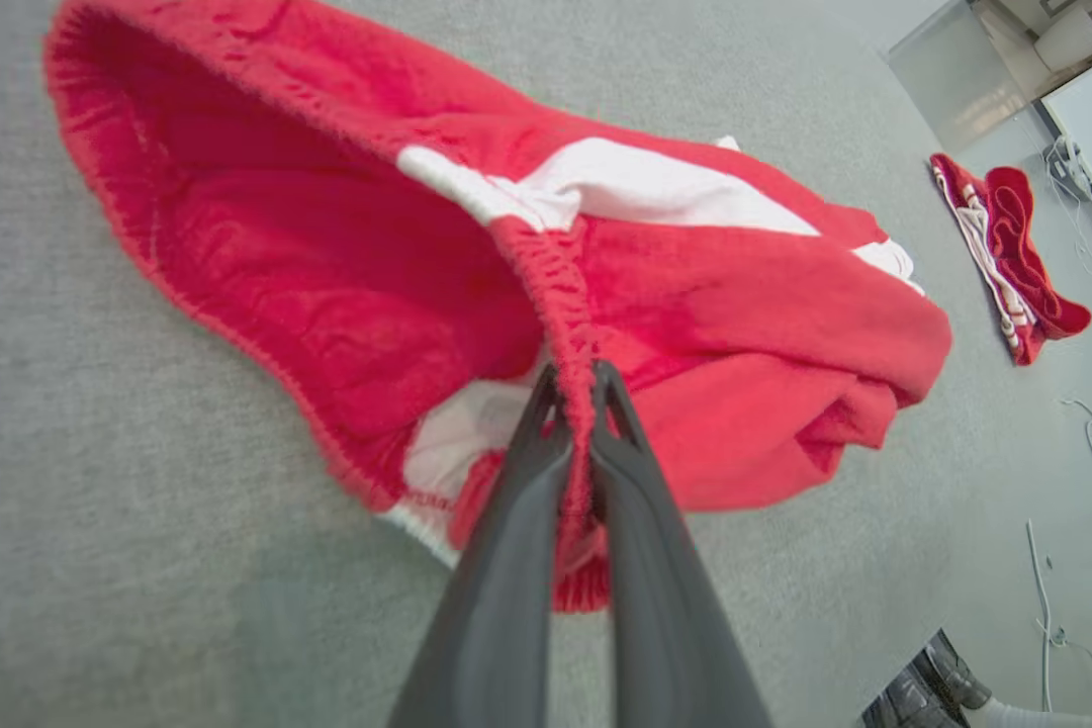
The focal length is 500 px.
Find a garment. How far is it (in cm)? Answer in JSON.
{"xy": [419, 234], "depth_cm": 12.6}
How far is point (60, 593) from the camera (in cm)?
9.3
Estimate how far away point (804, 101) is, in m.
0.336
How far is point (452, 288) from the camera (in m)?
0.128
